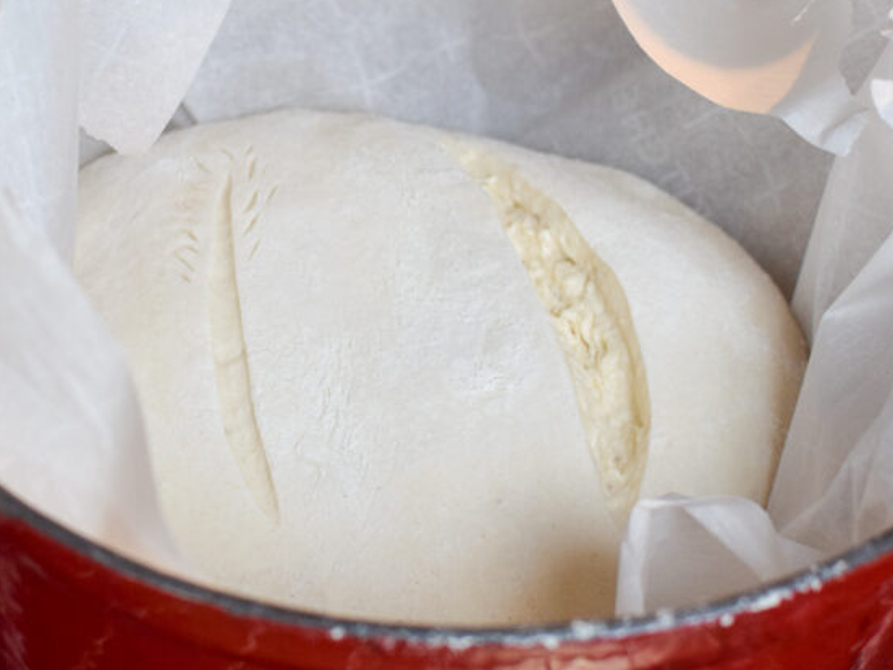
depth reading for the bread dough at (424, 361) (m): 0.675
